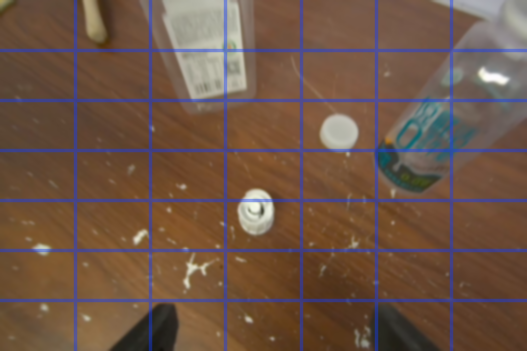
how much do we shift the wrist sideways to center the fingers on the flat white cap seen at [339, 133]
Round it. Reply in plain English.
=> The horizontal offset in the image from the tool tip to the flat white cap seen at [339, 133] is 0.09 m right.
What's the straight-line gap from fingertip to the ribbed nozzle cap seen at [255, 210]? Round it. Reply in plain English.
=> Measured at the fingertips, my distance to the ribbed nozzle cap seen at [255, 210] is 0.13 m.
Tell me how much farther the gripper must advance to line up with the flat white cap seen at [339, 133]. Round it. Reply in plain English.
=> The flat white cap seen at [339, 133] lies ahead of the gripper tips, along the gripper axis, by 0.21 m.
